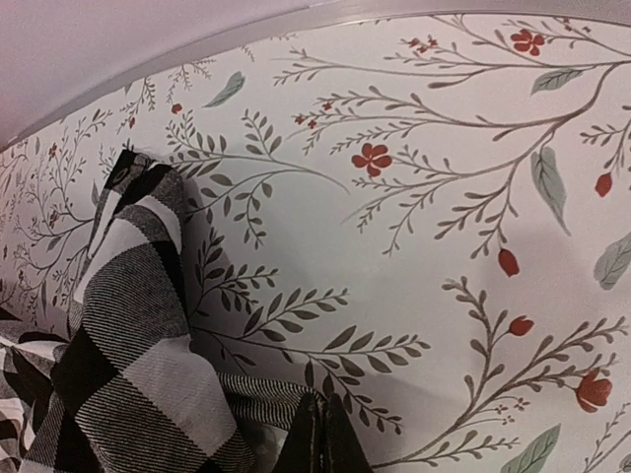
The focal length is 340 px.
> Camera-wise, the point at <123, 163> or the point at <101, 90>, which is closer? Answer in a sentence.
The point at <123, 163> is closest.
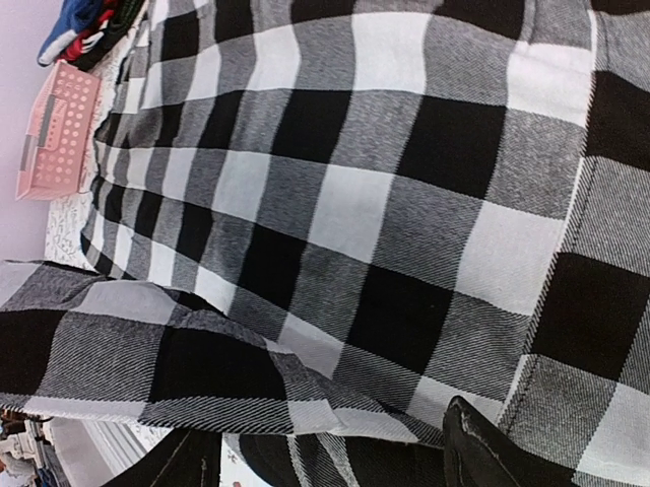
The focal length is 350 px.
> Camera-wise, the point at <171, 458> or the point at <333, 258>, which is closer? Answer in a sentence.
The point at <171, 458> is closest.
